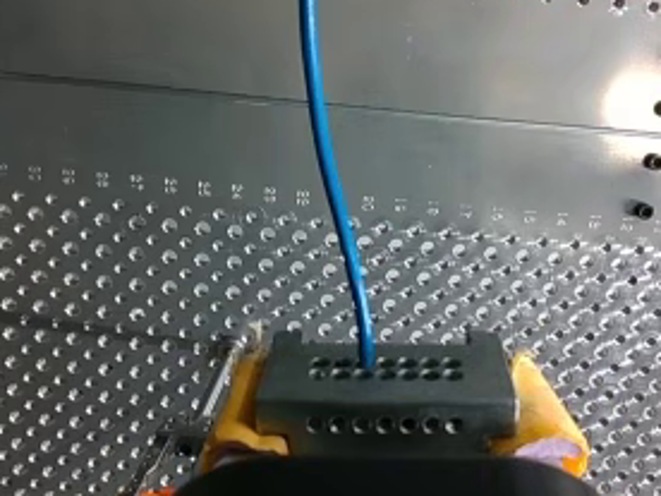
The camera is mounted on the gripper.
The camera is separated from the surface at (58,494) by 50.6 cm.
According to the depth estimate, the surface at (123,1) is 41.7 cm from the camera.
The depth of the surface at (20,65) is 43.0 cm.
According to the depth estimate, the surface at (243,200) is 44.4 cm from the camera.
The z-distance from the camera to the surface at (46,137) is 44.0 cm.
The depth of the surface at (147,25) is 42.0 cm.
